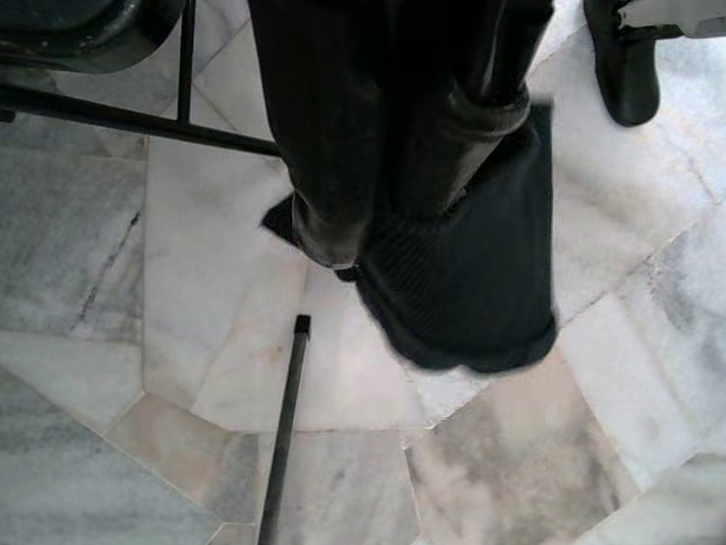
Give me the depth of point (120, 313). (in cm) 65.3
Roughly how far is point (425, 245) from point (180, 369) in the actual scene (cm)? 65.9
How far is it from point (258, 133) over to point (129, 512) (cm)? 61.2
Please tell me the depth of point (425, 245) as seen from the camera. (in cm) 8.6
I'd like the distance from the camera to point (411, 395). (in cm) 67.5
